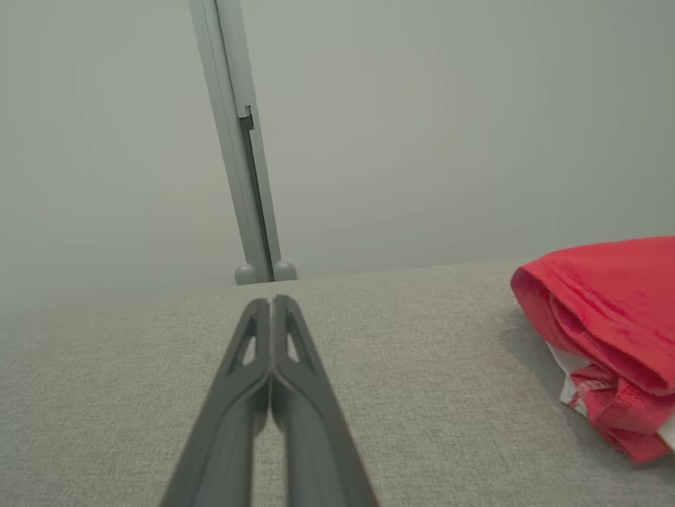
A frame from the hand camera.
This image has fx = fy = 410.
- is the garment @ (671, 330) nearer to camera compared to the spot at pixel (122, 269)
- yes
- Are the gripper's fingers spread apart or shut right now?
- The gripper is closed, with its fingertips together.
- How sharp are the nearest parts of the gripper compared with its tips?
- Blurrier than the tips
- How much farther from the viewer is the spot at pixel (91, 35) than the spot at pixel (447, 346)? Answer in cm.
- 26.3 cm
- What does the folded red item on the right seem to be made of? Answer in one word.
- Fabric
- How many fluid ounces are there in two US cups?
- 16 fluid ounces
